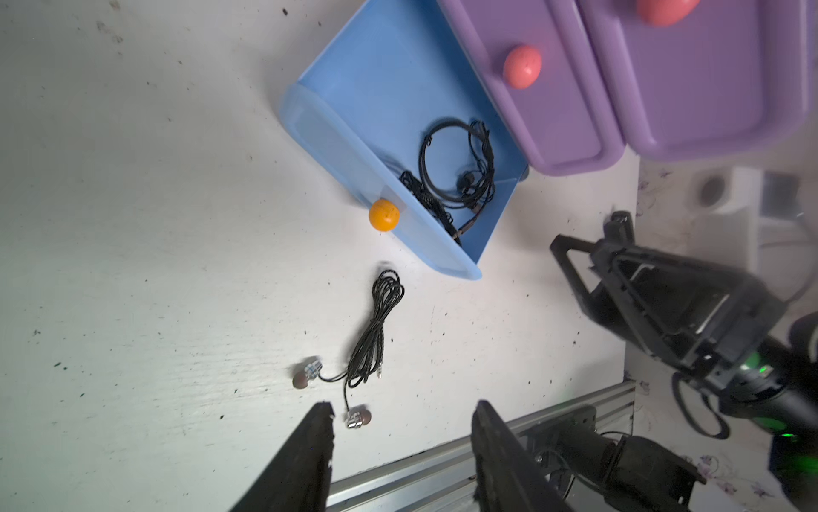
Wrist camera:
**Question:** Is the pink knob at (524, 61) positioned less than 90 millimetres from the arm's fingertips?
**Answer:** No

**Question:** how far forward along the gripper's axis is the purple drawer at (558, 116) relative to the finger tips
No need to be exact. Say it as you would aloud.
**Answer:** One hundred sixty-seven millimetres

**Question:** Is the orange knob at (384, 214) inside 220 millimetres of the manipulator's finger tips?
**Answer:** Yes

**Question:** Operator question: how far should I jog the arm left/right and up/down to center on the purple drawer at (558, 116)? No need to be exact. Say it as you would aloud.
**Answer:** Right one hundred thirteen millimetres / up seventy-six millimetres

